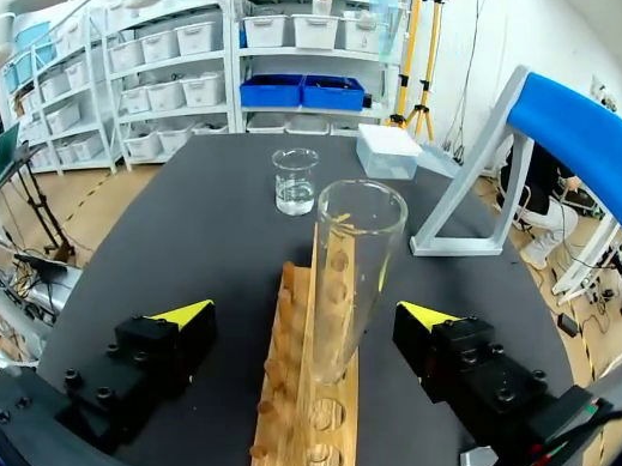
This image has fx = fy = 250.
Quick one: depth of point (399, 296)?
[A] 0.455 metres
[B] 0.277 metres
[B] 0.277 metres

Not the pixel distance, the real one: how far is point (188, 183) from point (314, 44)?
[A] 1.388 metres
[B] 0.259 metres
[C] 0.794 metres
[D] 0.454 metres
[A] 1.388 metres

Work out how far point (421, 108) is from the camera's viewpoint.
[A] 4.852 metres
[B] 3.355 metres
[C] 1.605 metres
[D] 2.321 metres
[C] 1.605 metres

Depth of point (314, 44) from the viewer?
[A] 0.608 metres
[B] 0.876 metres
[C] 0.422 metres
[D] 1.262 metres
[D] 1.262 metres

